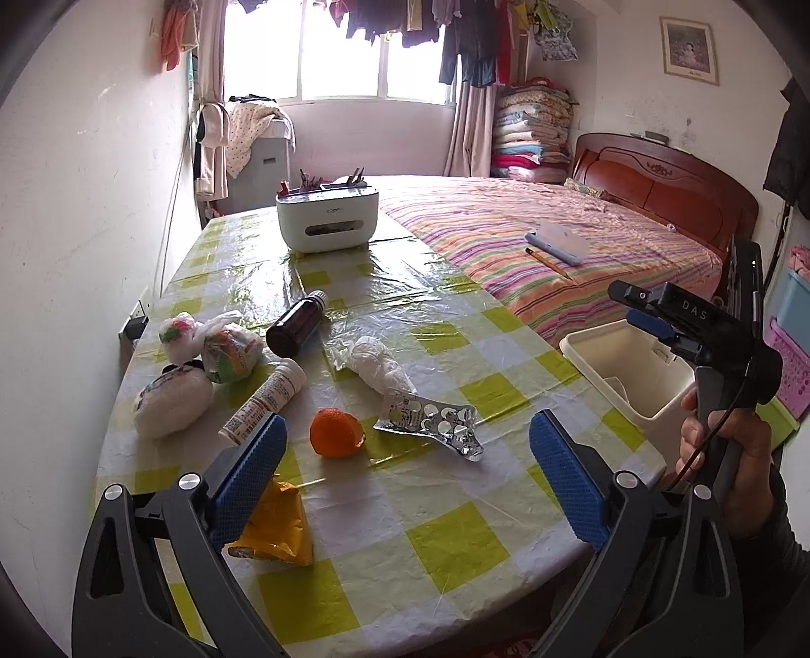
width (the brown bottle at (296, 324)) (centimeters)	4
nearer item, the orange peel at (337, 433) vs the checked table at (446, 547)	checked table
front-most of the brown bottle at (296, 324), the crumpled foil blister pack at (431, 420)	crumpled foil blister pack
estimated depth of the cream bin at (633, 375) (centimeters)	44
